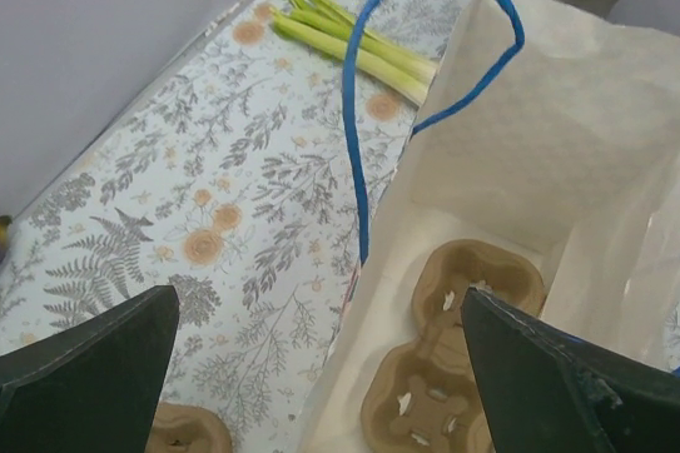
Could you tell me how far to the left or right the paper bag @ <582, 165> is from the fingers?
Answer: right by 20 cm
How far must I push the gripper forward so the fingertips line up with the paper bag @ <582, 165>?
Answer: about 20 cm
